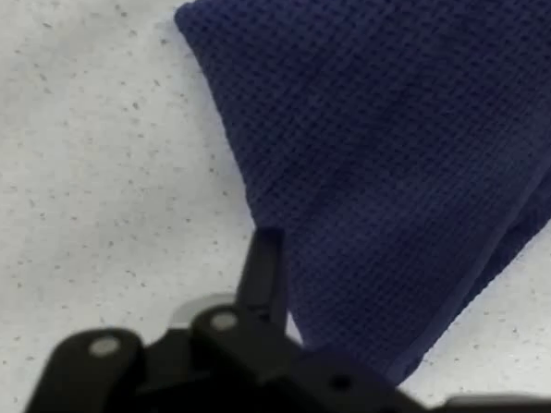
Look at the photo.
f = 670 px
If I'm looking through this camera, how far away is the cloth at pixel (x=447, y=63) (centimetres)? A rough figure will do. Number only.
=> 25
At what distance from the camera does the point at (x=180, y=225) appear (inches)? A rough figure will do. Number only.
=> 12
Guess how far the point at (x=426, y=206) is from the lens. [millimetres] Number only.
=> 282
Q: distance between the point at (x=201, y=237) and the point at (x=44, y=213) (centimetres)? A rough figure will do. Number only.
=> 7
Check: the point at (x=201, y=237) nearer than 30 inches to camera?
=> yes
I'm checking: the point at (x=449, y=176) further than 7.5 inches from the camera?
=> yes
